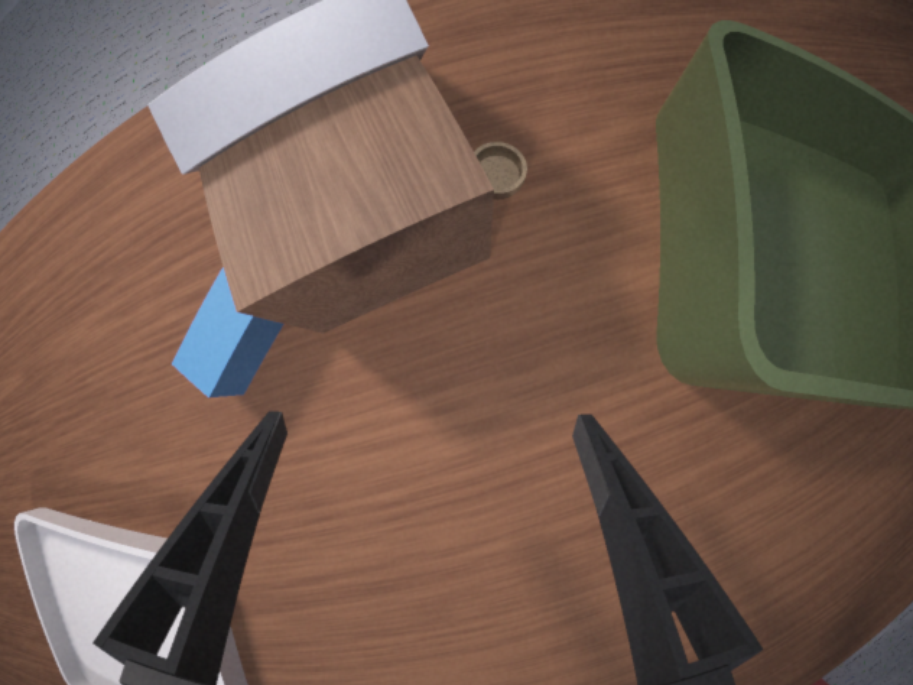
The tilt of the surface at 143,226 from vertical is 90 degrees.
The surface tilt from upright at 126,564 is 90 degrees.
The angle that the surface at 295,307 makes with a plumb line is 0 degrees.
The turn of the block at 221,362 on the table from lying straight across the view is 57 degrees.
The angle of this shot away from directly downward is 5 degrees.
